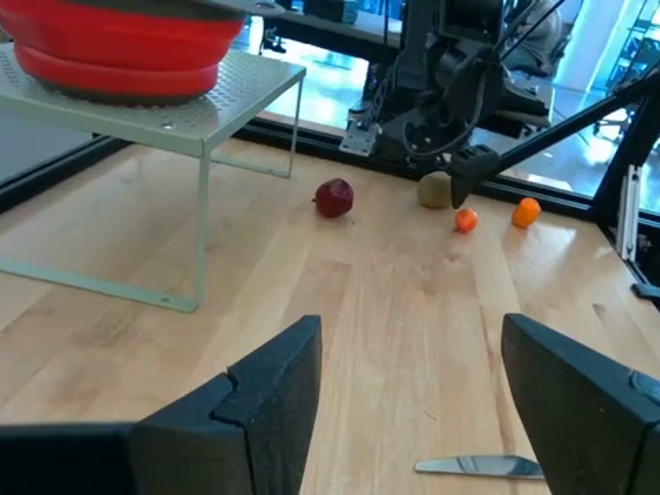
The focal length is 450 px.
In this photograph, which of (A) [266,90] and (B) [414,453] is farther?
(A) [266,90]

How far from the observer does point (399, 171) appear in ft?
2.348

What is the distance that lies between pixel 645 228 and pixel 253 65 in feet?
2.105

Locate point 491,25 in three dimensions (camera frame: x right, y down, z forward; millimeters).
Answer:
(177, -243, 473)

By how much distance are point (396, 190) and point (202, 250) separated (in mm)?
373

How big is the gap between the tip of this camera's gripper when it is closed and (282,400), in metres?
0.044

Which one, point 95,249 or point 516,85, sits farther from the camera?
point 516,85

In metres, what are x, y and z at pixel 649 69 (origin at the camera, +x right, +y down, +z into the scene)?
(0.451, -0.252, 0.588)

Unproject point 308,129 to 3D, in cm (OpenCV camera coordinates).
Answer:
(-3.4, -20.0, 76.5)

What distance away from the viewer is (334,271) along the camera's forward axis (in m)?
0.460

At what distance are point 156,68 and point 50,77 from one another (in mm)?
70

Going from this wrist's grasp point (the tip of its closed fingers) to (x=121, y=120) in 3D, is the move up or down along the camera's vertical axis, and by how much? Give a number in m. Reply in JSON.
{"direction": "up", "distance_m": 0.105}

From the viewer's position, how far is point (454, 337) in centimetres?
40.1

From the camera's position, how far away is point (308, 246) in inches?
19.43

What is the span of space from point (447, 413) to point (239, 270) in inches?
9.12

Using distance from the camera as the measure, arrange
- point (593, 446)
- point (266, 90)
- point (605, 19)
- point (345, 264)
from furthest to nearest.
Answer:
point (605, 19)
point (345, 264)
point (266, 90)
point (593, 446)

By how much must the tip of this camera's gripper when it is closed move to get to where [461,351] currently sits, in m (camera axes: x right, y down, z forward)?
(0.097, 0.072, 0.277)

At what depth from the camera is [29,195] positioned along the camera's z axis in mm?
487

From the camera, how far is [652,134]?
0.608 meters

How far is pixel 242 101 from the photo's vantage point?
389mm

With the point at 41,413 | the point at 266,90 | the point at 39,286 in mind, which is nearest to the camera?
the point at 41,413

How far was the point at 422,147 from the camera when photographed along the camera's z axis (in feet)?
1.789

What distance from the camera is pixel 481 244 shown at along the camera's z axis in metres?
0.563

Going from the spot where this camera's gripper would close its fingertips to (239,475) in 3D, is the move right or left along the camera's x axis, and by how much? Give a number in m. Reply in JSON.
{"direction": "left", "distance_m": 0.031}

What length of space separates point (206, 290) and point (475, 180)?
1.340 ft

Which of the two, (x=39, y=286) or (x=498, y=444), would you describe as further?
(x=39, y=286)

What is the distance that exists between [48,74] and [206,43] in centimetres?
10.5
